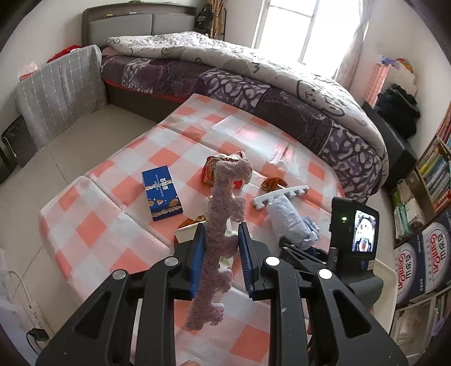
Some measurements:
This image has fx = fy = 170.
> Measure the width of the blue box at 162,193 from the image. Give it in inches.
2.2 in
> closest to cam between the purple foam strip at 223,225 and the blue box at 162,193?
the purple foam strip
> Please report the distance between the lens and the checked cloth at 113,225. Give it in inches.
10.4 in
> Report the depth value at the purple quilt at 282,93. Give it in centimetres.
55.2 cm
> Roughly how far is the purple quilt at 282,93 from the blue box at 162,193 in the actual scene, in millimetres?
549 mm
